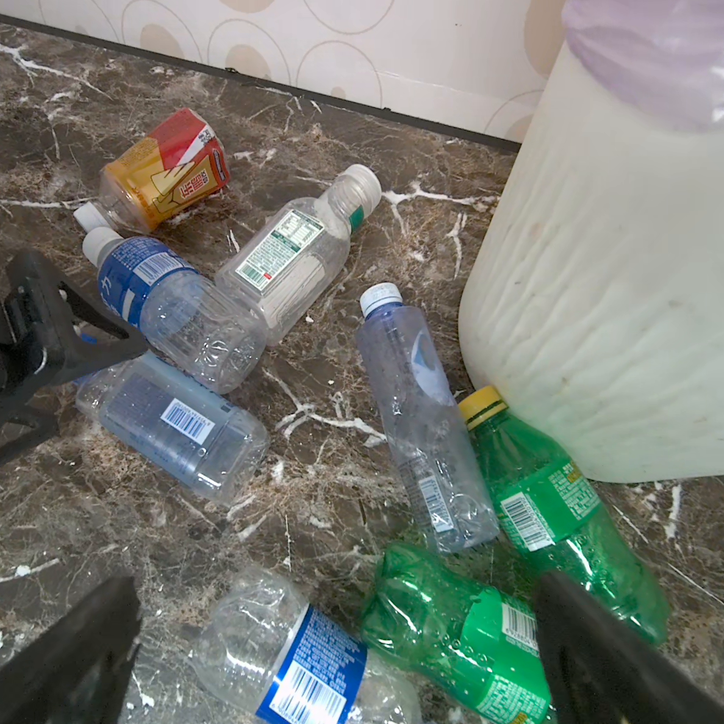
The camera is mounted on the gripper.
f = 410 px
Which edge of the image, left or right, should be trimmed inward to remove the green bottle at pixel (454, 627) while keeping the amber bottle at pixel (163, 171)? right
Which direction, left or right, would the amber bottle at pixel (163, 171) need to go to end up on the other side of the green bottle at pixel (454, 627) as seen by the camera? right
